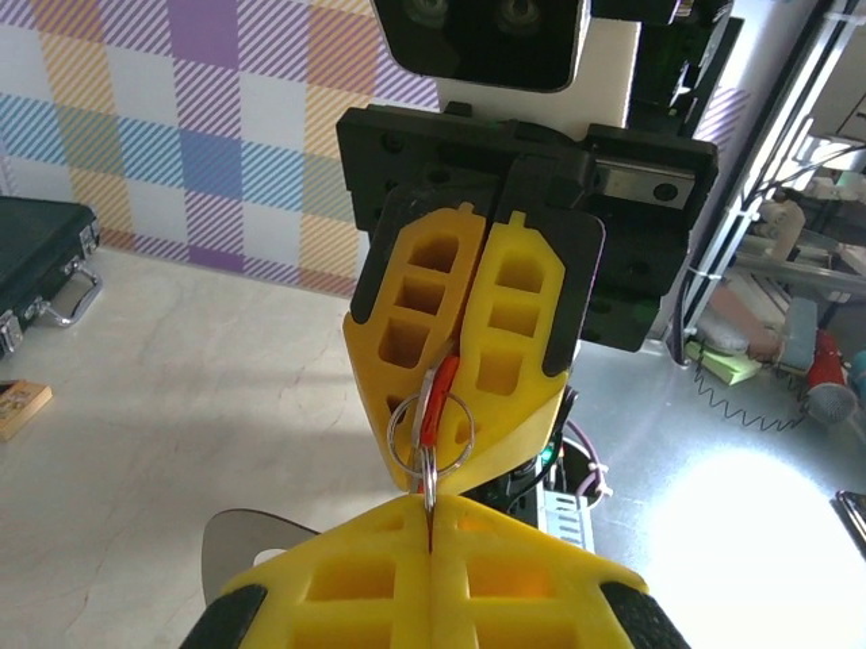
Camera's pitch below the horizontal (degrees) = 34
